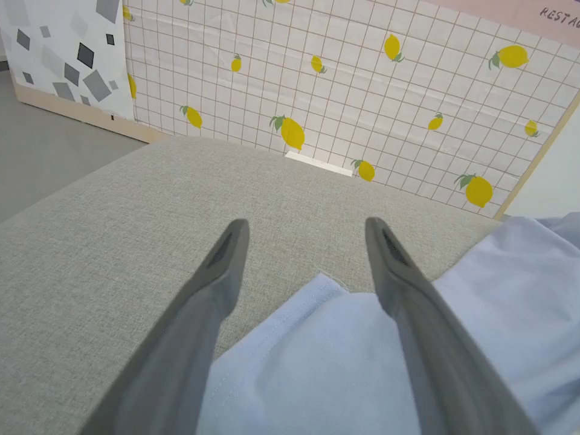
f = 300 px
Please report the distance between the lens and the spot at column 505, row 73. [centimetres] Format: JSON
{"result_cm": 68.3}
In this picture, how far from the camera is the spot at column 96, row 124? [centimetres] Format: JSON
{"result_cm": 111.4}
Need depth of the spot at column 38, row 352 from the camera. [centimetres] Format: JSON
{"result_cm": 16.6}
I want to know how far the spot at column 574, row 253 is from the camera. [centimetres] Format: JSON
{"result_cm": 25.1}
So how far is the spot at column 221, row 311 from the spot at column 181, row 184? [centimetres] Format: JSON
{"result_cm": 26.6}
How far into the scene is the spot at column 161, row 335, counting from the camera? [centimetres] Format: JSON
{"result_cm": 6.6}
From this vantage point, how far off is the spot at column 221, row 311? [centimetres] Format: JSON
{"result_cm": 8.4}
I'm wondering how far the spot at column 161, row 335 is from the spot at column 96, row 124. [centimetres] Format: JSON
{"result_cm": 132.5}
